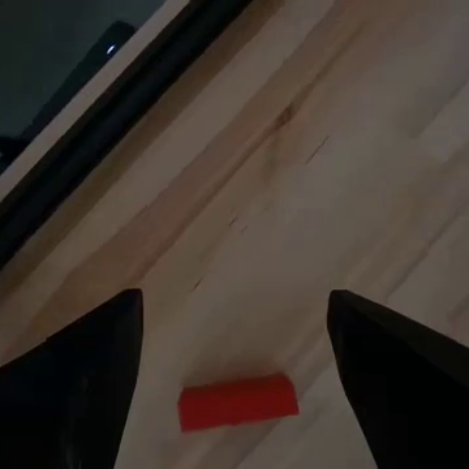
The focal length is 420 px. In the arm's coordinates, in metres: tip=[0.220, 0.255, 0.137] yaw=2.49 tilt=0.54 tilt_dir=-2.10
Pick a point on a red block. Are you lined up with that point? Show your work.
Red block: pixel (237, 400)
Going straight down, the gripper lands at: (239, 314)
Gap right in the picture: about -0.002 m
Gap up in the picture: about -0.043 m
Picture right, in the arm's axes = (cos(yaw), sin(yaw)) = (cos(2.49), sin(2.49)) = (-0.795, 0.606)
Picture up, in the arm's axes = (-sin(yaw), cos(yaw)) = (-0.606, -0.795)
Move = gap right * picture right + gap up * picture up = -0.002 * (-0.795, 0.606) + (-0.043) * (-0.606, -0.795) = (0.028, 0.033) m
Goal = tip + move = (0.220, 0.255) + (0.028, 0.033) = (0.248, 0.288) m
Distance to move = sqrt(0.028^2 + 0.033^2) = 0.043 m
Lined up (within 0.02 m)? 0.043 >= 0.02, so no
